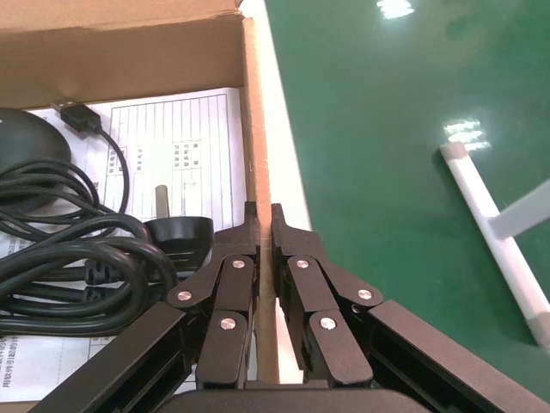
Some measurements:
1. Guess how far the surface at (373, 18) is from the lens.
118.6 centimeters
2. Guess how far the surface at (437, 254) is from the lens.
91.6 centimeters
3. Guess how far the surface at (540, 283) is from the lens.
90.4 centimeters
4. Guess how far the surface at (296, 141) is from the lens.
101.2 centimeters
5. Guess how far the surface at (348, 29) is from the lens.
116.5 centimeters
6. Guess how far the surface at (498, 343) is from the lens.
84.8 centimeters
